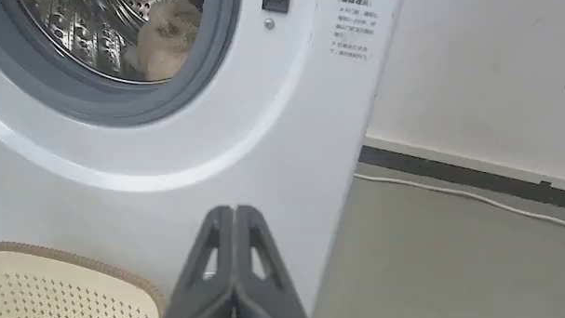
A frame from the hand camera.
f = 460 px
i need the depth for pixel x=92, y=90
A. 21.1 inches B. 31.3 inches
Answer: A. 21.1 inches
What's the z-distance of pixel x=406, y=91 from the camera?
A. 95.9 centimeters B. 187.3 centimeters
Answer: A. 95.9 centimeters
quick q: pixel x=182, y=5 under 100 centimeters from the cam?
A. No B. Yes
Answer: B. Yes
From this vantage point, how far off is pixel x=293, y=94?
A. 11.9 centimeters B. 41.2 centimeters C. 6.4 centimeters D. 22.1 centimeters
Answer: B. 41.2 centimeters
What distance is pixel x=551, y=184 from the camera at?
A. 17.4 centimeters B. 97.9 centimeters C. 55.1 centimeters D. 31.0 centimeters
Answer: B. 97.9 centimeters
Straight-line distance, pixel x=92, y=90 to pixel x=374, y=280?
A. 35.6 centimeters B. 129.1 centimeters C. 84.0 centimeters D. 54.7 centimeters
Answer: D. 54.7 centimeters
